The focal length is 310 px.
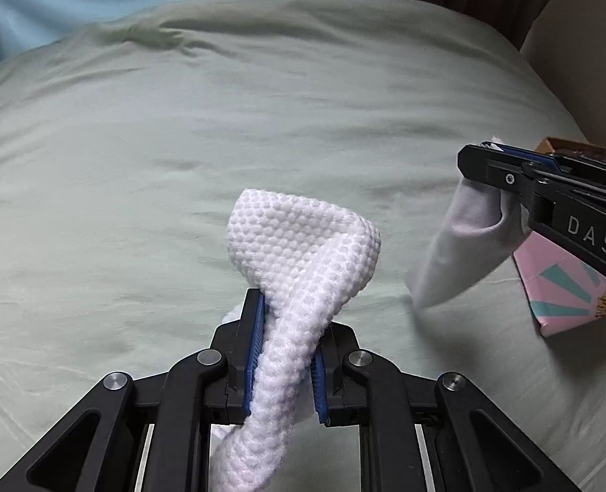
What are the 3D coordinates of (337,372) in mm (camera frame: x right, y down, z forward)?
(9, 33, 75)

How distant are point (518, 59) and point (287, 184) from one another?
65.9cm

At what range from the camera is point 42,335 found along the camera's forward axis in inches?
6.77

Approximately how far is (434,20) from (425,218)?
447mm

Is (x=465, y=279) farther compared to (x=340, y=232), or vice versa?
(x=465, y=279)

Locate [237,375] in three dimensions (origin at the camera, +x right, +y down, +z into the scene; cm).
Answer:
(-1.7, 3.5, 7.5)

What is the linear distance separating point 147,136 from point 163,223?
0.108 m

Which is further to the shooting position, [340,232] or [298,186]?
[298,186]

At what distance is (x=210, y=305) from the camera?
211 mm

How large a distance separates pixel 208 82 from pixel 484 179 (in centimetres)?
31.7

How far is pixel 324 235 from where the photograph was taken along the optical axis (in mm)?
110

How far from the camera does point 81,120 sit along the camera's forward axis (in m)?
0.269

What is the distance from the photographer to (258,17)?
357 mm

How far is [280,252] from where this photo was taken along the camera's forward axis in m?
0.109

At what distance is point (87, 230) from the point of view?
0.218 metres

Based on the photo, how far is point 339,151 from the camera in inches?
11.50

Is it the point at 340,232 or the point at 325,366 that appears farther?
the point at 340,232
